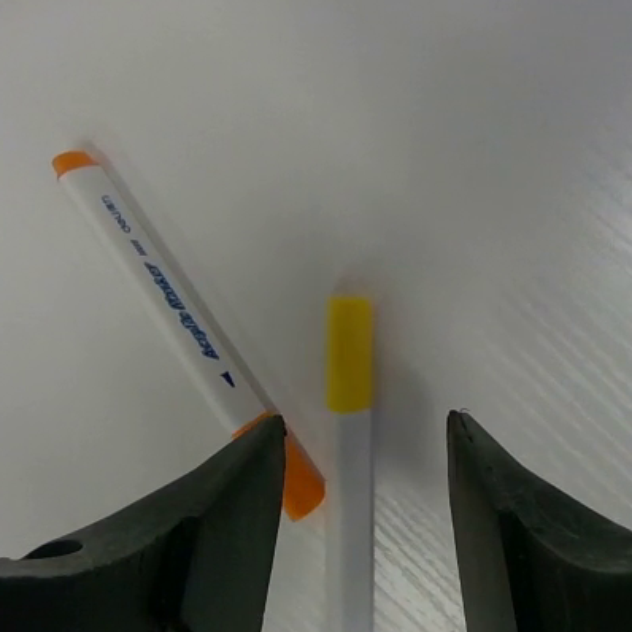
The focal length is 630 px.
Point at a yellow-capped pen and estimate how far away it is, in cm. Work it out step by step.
Position in the image: (350, 313)
Edge pixels: (327, 508), (372, 508)
Span in the image = 372 - 327 = 45 px
Physical span ≈ 1.3 cm
Depth = focal length * physical span / span in the image = 630 * 1.3 / 45 = 18.2 cm
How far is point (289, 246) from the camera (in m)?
0.178
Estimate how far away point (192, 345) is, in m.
0.182
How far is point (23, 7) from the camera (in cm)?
18.4
